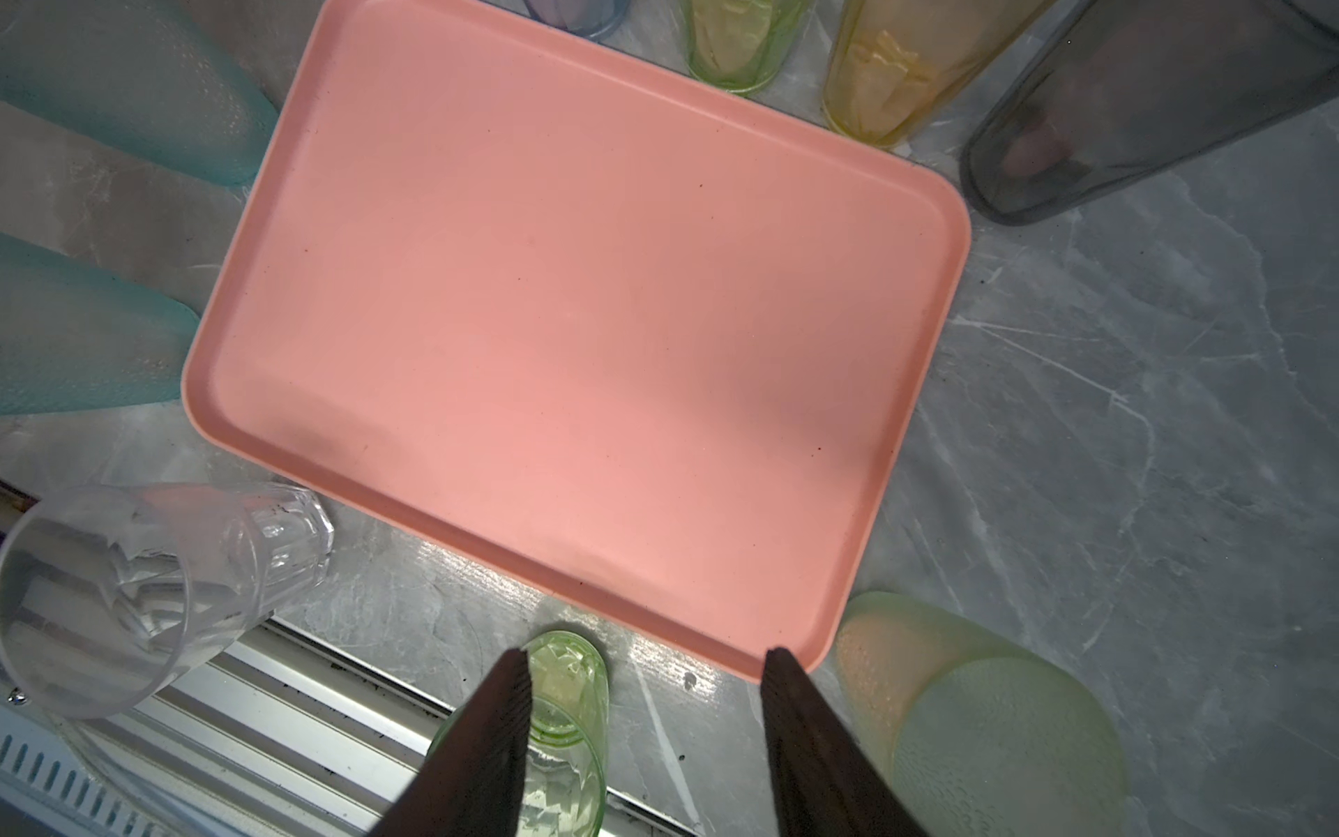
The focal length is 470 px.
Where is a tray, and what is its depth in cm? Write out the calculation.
Pixel: (579, 306)
Edge pixels: (249, 199), (898, 446)
Size in pixels = sqrt((898 - 249)^2 + (446 - 199)^2) = 694 px
True size ≈ 38.4 cm
Depth = focal length * true size / size in pixels = 470 * 38.4 / 694 = 26.0 cm
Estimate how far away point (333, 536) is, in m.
0.271
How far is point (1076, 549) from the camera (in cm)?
25.3
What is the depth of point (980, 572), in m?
0.255
